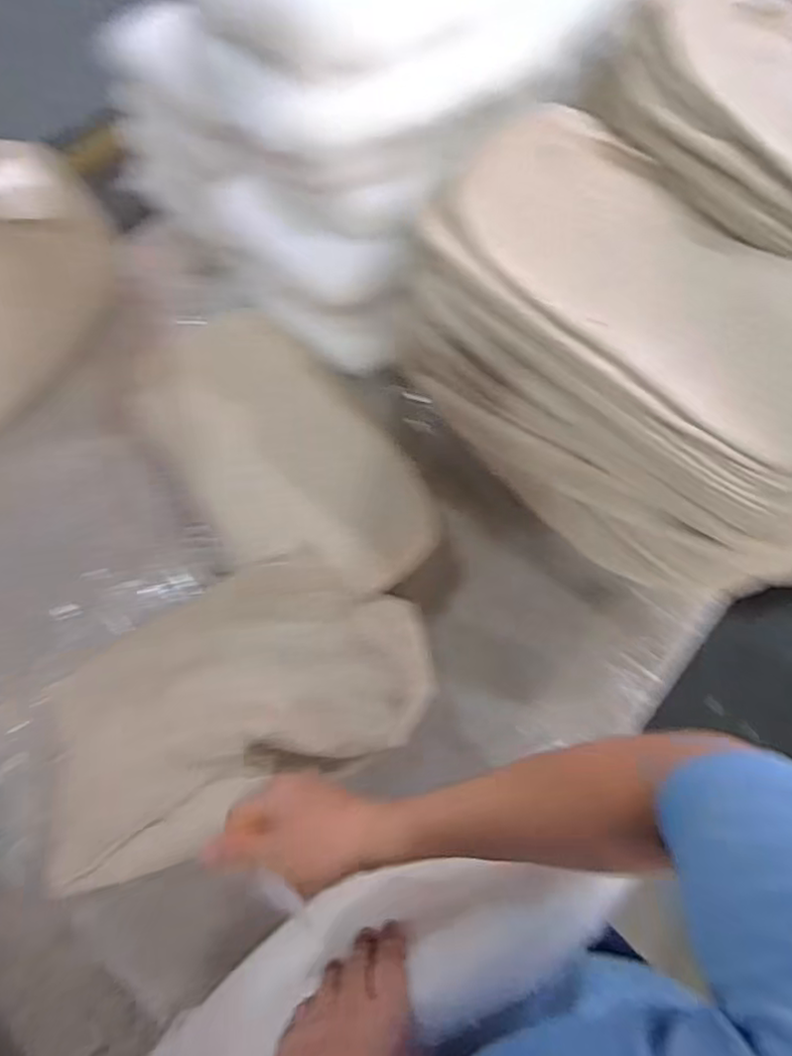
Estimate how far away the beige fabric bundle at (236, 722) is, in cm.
66.0
